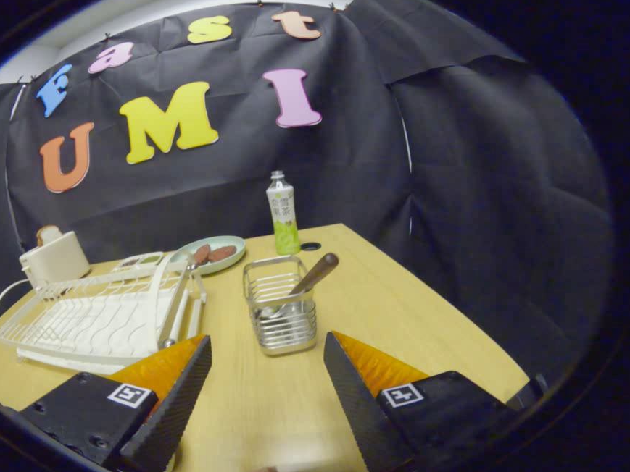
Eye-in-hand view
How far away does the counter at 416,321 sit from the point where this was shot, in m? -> 0.269 m from the camera.
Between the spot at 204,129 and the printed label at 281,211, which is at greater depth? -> It would be the spot at 204,129.
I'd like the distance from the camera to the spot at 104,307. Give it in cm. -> The depth is 28.1 cm.
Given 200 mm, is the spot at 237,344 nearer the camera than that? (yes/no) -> no
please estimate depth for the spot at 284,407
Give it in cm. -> 15.7 cm, roughly.
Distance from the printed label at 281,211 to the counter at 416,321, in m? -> About 0.352 m apart.
